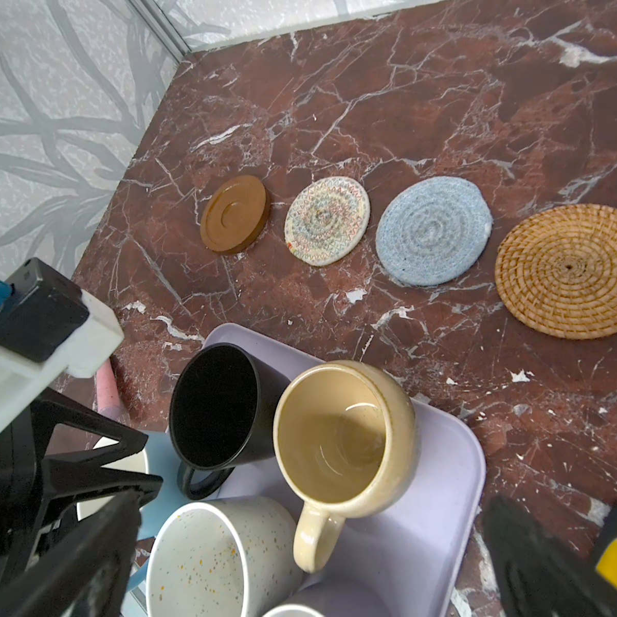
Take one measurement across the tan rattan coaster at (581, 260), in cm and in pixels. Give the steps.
Real size ≈ 10.4 cm
Opposite edges: (580, 204), (580, 339)
Apparent size = 339 − 204 = 135 px
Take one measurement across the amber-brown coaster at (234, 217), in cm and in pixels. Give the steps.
Real size ≈ 10.8 cm
Opposite edges: (217, 252), (255, 177)
Apparent size = √((255 − 217)² + (252 − 177)²) = 84 px
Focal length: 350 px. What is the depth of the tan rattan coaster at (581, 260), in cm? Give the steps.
Depth = focal length × real size / apparent size = 350 × 10.4 / 135 = 27.0 cm
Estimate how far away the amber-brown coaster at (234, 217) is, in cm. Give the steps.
Depth = focal length × real size / apparent size = 350 × 10.8 / 84 = 45.0 cm
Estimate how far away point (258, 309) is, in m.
0.409
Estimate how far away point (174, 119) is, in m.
0.643
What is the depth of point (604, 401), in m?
0.241
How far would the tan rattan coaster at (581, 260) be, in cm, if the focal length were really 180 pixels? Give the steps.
Depth = focal length × real size / apparent size = 180 × 10.4 / 135 = 13.9 cm
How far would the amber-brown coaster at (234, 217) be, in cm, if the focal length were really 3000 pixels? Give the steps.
Depth = focal length × real size / apparent size = 3000 × 10.8 / 84 = 385.7 cm
